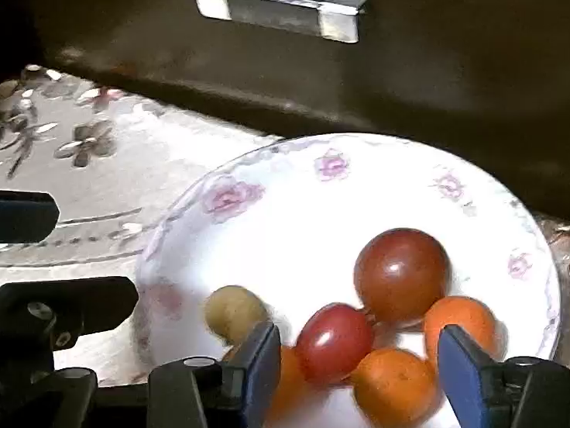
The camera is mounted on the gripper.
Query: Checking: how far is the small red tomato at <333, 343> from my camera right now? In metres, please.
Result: Looks like 0.214 metres.
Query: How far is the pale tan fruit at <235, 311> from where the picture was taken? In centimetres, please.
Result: Around 22.3 centimetres.
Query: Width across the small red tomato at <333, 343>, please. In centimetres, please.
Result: Close to 3.5 centimetres.
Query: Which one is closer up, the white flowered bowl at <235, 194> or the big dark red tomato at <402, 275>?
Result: The big dark red tomato.
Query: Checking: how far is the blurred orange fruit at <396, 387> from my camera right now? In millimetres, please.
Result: Looks like 200 millimetres.
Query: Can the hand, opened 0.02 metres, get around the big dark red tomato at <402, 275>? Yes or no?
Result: No.
